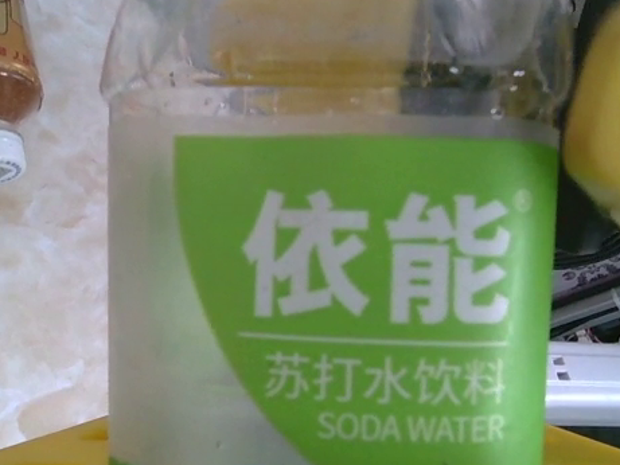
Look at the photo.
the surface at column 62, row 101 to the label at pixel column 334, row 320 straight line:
387mm
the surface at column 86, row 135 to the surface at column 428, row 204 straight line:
380mm
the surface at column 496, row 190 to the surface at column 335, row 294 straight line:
19mm
